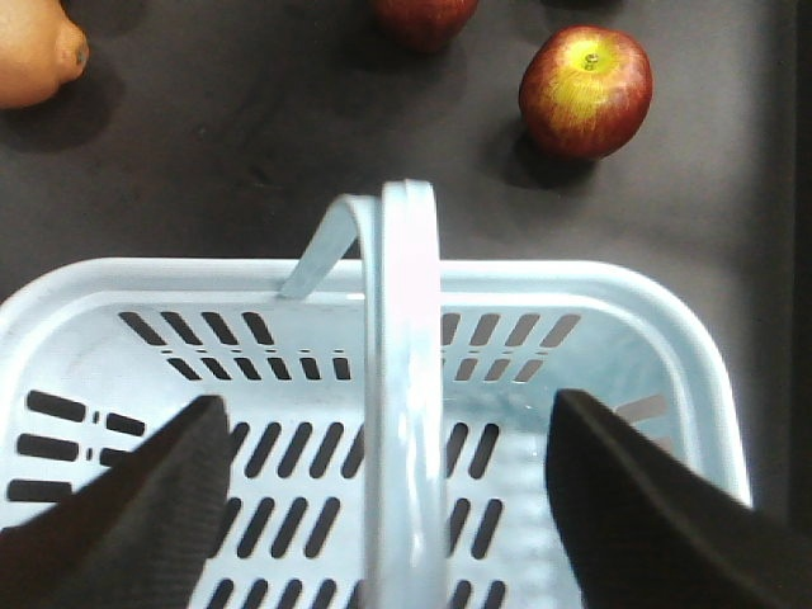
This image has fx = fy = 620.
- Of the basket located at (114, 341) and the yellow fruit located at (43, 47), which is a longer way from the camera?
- The yellow fruit.
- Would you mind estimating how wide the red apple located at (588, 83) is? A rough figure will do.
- Approx. 7 cm.
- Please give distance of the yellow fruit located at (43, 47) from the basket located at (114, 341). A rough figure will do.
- Approx. 23 cm.
